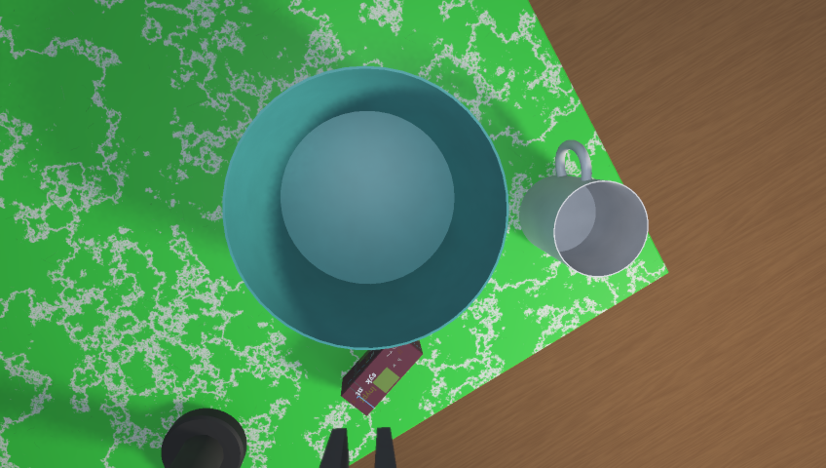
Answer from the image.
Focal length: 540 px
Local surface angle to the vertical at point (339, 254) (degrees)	90
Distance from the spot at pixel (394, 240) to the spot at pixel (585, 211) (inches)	8.6
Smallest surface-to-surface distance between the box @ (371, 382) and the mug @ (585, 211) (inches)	6.6
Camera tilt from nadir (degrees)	10
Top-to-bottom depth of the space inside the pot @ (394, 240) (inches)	5.0
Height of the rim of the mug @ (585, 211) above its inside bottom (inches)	4.4
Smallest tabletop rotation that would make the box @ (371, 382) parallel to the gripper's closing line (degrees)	48
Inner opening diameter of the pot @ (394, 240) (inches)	9.4
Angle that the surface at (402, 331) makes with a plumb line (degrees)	8
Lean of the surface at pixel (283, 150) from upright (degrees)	14
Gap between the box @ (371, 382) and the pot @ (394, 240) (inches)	1.3
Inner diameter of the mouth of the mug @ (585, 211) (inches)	3.5
